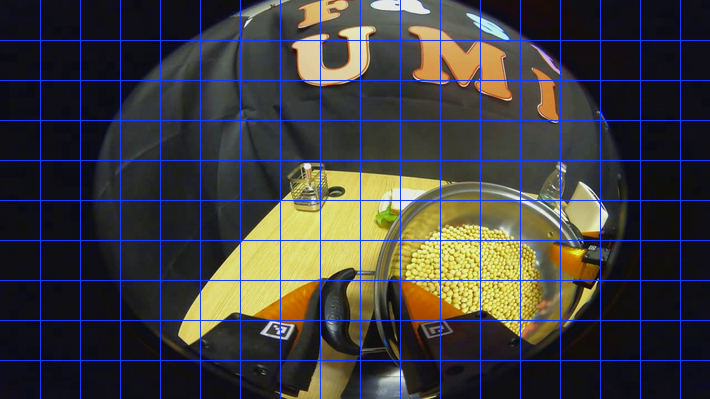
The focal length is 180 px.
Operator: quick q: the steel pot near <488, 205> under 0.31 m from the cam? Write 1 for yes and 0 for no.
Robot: 1
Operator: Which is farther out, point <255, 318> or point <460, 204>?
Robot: point <460, 204>
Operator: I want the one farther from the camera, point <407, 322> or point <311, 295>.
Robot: point <311, 295>
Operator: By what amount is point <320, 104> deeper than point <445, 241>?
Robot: 0.358 m
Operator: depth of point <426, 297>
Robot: 0.091 m
